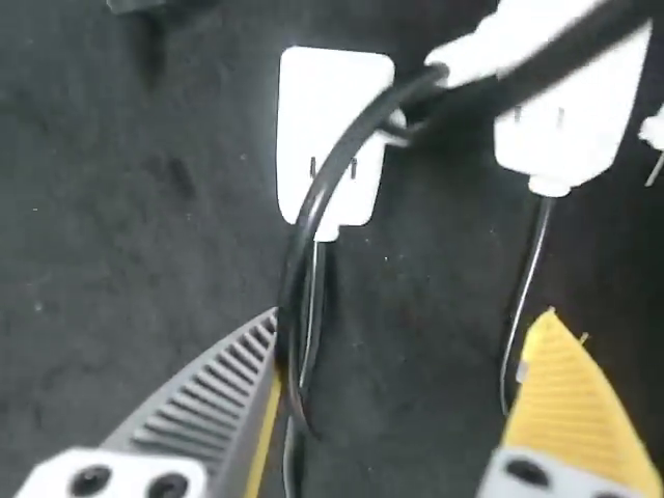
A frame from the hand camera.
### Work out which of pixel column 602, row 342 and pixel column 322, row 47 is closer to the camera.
pixel column 322, row 47

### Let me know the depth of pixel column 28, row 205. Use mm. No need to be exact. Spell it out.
one hundred seventy-one millimetres

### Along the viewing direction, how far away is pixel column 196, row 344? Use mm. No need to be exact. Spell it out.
one hundred eighty-five millimetres

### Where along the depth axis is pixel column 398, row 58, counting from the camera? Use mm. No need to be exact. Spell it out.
one hundred forty-five millimetres

